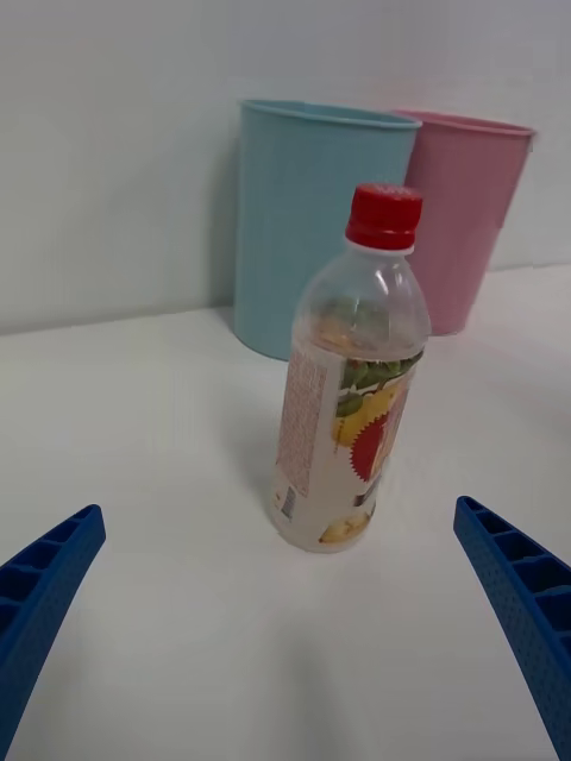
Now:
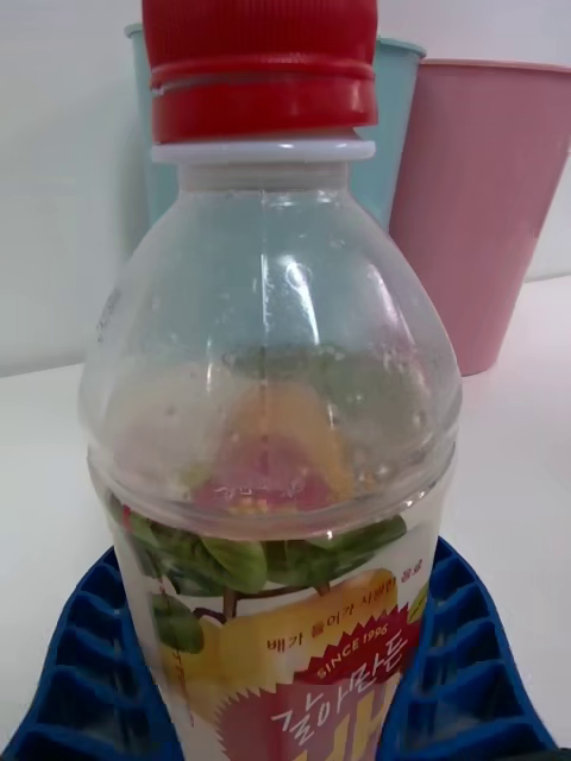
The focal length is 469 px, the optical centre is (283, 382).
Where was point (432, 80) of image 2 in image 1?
[426, 132]
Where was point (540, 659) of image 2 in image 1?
[462, 473]
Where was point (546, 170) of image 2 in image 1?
[500, 194]
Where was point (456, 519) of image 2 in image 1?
[424, 412]
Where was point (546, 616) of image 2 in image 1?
[470, 457]
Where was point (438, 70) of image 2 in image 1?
[430, 127]
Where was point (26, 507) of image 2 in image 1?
[163, 392]
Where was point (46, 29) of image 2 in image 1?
[177, 87]
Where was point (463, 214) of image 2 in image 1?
[443, 221]
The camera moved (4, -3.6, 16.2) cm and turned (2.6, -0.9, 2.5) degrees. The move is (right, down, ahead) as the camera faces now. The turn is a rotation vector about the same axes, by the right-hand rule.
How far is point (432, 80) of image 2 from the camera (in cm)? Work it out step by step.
Match in image 1: (426, 132)
Lens distortion: small
Without the rotation = (426, 132) rotated by (-2.6, 0.9, -2.5) degrees = (420, 152)
Disparity in y = 152 − 80 = 72 px
Pixels from centre = 152 − 382 = -230 px
Depth = (focal length × move down − pixels from centre × move ahead) / disparity = (469 × (-3.6) − (-230) × 16.2) / 72 = (-1688.4 − (-3726)) / 72 = 2037.6 / 72 = 28.3 cm
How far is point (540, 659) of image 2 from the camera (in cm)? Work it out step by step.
Match in image 1: (462, 473)
Lens distortion: small
Without the rotation = (462, 473) rotated by (-2.6, 0.9, -2.5) degrees = (477, 488)
Disparity in y = 488 − 659 = -171 px
Pixels from centre = 488 − 382 = 106 px
Depth = (focal length × move down − pixels from centre × move ahead) / disparity = (469 × (-3.6) − 106 × 16.2) / (-171) = (-1688.4 − 1717.2) / (-171) = -3405.6 / (-171) = 19.9 cm
